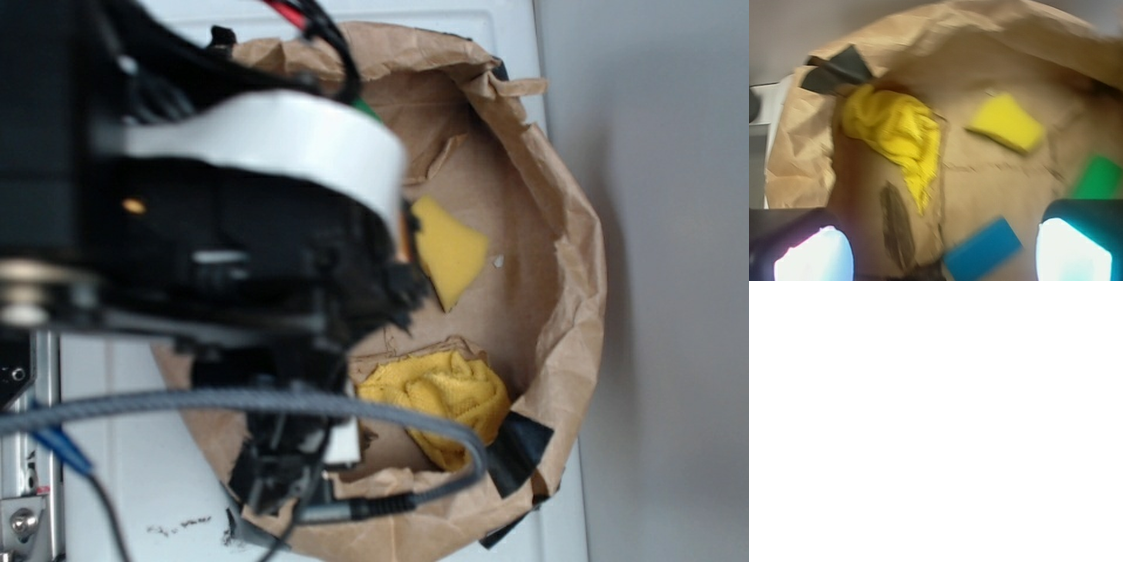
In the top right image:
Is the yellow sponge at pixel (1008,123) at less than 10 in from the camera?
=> Yes.
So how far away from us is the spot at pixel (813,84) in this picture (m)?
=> 0.133
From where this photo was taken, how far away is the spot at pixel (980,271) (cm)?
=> 20.9
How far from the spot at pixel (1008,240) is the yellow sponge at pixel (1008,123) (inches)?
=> 3.9
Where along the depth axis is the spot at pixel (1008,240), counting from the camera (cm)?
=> 21.0
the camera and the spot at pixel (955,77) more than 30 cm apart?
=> No.
